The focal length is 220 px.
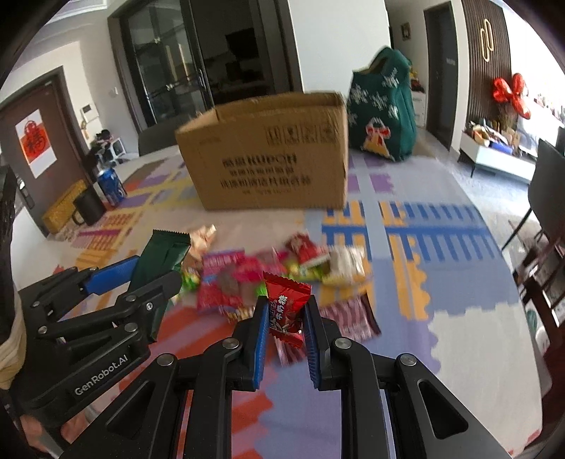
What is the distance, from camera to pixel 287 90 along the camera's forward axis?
4.249ft

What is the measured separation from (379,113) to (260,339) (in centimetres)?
42.6

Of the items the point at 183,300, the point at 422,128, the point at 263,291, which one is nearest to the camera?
the point at 263,291

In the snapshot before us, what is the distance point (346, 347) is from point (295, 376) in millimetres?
118

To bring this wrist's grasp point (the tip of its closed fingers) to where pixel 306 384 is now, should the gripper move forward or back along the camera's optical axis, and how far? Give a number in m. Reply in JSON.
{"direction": "forward", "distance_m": 0.026}

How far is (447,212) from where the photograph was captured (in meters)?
0.27

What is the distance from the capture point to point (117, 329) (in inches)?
2.68

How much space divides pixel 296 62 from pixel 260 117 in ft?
4.12

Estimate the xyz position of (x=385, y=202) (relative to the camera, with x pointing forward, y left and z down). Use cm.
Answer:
(30.4, -15.2, -6.3)

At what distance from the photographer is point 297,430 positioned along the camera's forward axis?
0.13 m

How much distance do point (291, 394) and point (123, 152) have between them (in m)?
2.44

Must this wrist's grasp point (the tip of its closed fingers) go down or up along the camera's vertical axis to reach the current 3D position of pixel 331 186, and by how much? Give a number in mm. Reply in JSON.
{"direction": "up", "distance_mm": 110}

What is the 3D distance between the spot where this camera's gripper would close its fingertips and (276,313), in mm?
19

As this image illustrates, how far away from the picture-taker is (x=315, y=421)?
130 mm

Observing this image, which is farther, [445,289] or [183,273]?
[183,273]

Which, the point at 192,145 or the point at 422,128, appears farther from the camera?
the point at 422,128

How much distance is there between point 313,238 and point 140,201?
1.461 feet

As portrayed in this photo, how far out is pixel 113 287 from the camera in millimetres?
132

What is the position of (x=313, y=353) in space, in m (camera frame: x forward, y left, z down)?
(0.075, -0.011, 0.042)

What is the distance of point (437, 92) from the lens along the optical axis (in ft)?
6.62

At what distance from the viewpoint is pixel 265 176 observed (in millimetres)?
279

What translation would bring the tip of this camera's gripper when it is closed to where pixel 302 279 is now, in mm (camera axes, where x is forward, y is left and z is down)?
(96, -17, 1)

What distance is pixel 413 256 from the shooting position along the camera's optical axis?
0.23 m

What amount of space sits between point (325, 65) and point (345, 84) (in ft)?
0.58

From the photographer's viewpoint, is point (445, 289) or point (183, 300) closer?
point (445, 289)

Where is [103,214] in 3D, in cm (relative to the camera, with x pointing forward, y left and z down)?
(46.1, 52.6, -8.2)

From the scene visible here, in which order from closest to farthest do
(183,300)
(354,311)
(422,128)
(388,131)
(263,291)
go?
(354,311) → (263,291) → (183,300) → (388,131) → (422,128)
